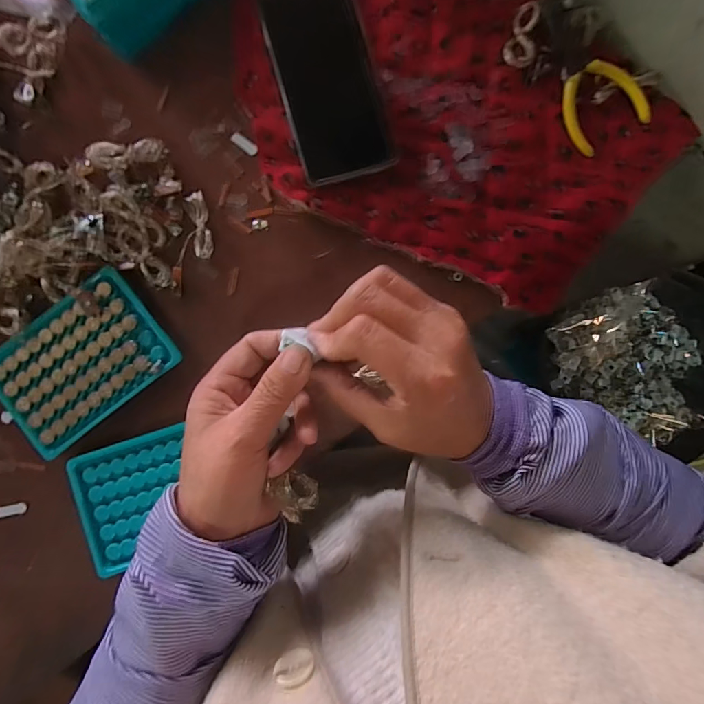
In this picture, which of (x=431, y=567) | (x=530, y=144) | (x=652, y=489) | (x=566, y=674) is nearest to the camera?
(x=566, y=674)

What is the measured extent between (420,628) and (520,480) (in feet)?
0.331

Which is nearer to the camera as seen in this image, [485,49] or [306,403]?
[306,403]

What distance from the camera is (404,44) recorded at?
0.334 meters

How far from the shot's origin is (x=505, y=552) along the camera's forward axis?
9.54 inches

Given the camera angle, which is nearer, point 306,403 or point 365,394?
point 365,394

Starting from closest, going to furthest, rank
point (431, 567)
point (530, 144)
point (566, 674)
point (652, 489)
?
point (566, 674), point (431, 567), point (652, 489), point (530, 144)

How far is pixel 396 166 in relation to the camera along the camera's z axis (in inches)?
13.01

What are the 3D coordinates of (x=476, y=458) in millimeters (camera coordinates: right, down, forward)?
(78, 66, 247)

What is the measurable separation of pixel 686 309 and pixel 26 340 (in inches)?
44.48

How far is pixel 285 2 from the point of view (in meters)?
0.331

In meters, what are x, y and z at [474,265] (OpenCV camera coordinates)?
(0.100, -0.069, 0.323)

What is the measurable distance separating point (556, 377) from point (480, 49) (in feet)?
2.173

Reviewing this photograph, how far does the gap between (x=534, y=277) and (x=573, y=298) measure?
17.07 inches

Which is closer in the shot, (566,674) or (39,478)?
(566,674)

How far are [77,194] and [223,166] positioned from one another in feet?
0.388

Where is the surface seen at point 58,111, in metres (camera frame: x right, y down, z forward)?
(-0.244, -0.201, 0.361)

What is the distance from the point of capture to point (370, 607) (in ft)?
0.846

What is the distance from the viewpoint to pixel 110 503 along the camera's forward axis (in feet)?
1.095

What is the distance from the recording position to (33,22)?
13.64 inches

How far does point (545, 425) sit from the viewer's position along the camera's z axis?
25.1 cm

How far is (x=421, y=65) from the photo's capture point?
1.096 ft

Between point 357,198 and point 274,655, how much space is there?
1.050ft
